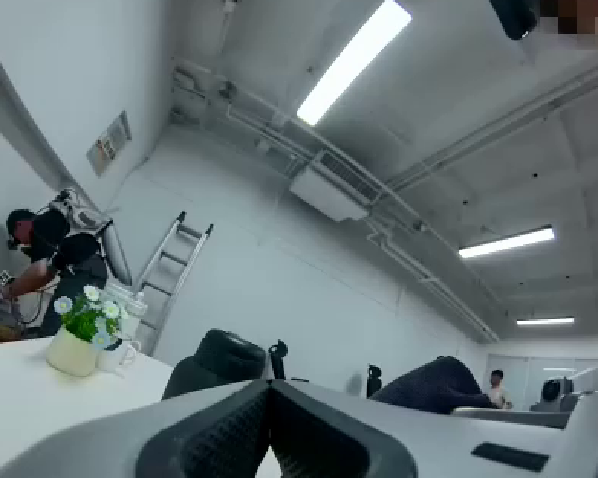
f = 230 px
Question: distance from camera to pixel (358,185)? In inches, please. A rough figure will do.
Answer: 116

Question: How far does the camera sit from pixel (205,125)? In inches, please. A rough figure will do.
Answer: 117

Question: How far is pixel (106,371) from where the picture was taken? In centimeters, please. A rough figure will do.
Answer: 39

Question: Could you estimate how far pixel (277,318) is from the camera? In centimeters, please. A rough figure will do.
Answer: 284

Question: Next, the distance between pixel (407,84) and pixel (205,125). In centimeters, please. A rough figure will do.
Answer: 253

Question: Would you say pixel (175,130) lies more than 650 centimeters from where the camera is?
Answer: Nope.

